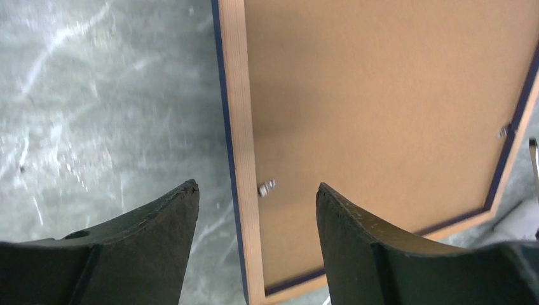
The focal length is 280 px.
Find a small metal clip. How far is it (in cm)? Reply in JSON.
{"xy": [266, 187], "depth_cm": 21.4}
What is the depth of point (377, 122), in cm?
23.3
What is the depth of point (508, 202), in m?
0.40
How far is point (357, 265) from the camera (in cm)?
7.9
